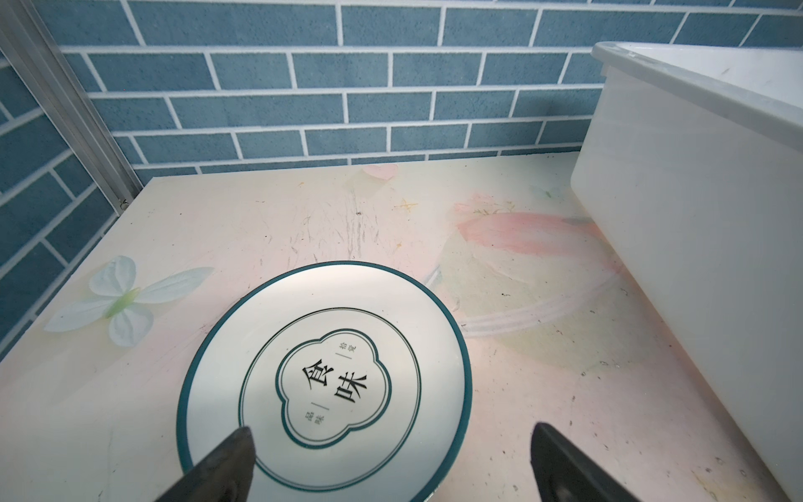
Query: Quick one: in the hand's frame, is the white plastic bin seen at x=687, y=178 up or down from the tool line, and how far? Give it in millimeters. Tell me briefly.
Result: You'd move 56 millimeters up.
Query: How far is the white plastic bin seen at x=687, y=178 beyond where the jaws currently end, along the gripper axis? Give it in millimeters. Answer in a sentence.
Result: The along-axis distance from the fingertips to the white plastic bin seen at x=687, y=178 works out to 138 millimeters.
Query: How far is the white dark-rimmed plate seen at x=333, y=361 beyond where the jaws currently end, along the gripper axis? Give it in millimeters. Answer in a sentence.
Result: The along-axis distance from the fingertips to the white dark-rimmed plate seen at x=333, y=361 works out to 93 millimeters.
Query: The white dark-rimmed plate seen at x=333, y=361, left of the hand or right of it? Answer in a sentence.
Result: With the gripper as reference, the white dark-rimmed plate seen at x=333, y=361 sits to the left.
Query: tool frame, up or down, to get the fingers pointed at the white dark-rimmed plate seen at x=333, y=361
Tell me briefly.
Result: You'd move down.
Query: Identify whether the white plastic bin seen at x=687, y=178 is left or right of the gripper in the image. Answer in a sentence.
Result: The white plastic bin seen at x=687, y=178 is positioned to the gripper's right.
